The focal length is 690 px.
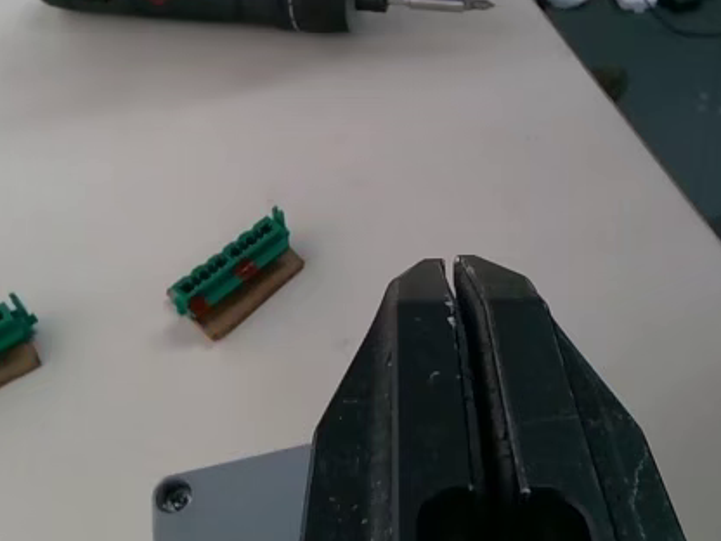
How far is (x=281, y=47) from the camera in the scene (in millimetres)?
316

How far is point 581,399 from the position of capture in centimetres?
6.7

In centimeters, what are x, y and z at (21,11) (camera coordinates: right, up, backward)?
(-17.8, 13.6, -35.6)

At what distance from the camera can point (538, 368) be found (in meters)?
0.068

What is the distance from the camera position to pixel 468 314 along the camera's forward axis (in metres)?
0.078

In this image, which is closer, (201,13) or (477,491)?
(477,491)

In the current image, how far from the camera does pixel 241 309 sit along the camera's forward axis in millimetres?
230

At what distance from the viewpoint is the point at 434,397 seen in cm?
6.6

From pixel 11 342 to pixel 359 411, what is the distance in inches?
7.53

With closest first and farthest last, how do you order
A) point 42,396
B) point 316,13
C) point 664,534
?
point 664,534 → point 42,396 → point 316,13

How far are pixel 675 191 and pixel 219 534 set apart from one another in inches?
7.82

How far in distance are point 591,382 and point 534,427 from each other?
0.010m

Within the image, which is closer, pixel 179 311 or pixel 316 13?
pixel 179 311

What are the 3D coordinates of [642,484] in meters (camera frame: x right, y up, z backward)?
(0.025, -0.019, -0.060)

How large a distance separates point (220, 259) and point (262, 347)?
0.032 meters

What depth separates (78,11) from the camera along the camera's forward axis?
34.8cm

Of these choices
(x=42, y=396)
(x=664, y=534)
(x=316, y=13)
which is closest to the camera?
(x=664, y=534)

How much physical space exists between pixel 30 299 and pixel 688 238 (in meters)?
0.231

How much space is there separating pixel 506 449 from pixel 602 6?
157.7 centimetres

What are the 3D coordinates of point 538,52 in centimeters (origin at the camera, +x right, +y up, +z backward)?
(8.1, 9.9, -30.2)

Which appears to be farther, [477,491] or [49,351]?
[49,351]

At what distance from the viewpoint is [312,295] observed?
0.235 metres

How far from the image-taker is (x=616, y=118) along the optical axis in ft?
0.896
